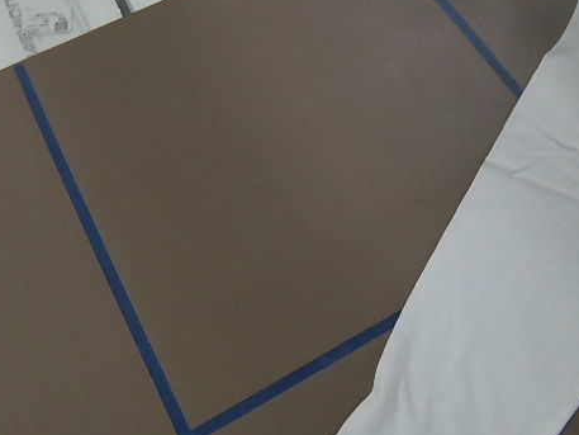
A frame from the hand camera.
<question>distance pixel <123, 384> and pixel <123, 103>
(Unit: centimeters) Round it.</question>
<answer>27 cm</answer>
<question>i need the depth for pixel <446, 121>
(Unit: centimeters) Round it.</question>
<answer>55 cm</answer>
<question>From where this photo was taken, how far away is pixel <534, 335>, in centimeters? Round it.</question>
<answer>46 cm</answer>
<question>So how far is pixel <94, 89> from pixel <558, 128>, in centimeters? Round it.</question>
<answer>44 cm</answer>
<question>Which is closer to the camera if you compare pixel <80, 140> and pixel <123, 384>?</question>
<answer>pixel <123, 384></answer>
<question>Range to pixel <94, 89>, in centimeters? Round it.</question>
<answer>59 cm</answer>
